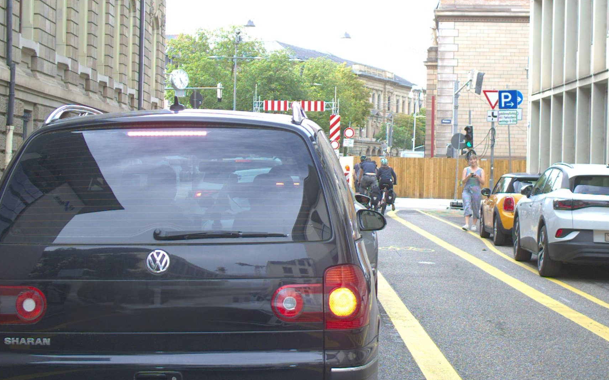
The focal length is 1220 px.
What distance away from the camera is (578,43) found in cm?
3875

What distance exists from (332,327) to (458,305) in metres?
8.72

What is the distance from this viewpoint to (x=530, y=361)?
9.57 m

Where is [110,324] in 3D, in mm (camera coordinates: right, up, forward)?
(-752, -520, 4736)

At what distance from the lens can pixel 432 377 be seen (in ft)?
28.4

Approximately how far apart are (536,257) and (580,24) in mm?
20569

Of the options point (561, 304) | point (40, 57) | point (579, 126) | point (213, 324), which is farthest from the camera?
point (579, 126)

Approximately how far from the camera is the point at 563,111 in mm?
40711

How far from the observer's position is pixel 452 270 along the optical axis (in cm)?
1765

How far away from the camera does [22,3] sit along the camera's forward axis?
84.5 feet

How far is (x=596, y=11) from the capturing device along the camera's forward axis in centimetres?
3677

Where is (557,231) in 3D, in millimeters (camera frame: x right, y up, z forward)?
(3489, -570, 16850)

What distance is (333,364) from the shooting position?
4.71 meters

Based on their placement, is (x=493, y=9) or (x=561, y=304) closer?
(x=561, y=304)

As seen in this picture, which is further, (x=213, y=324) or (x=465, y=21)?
(x=465, y=21)

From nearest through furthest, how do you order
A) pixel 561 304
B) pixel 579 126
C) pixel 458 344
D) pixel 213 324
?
pixel 213 324 < pixel 458 344 < pixel 561 304 < pixel 579 126

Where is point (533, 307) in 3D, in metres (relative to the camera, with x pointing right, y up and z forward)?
(2.54, -1.30, 13.51)

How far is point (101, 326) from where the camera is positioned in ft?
15.5

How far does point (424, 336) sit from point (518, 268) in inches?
322

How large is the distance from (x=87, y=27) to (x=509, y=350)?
25.6m

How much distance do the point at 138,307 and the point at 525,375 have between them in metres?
4.89

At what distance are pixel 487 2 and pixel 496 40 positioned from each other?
81.6 inches

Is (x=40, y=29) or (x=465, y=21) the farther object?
(x=465, y=21)
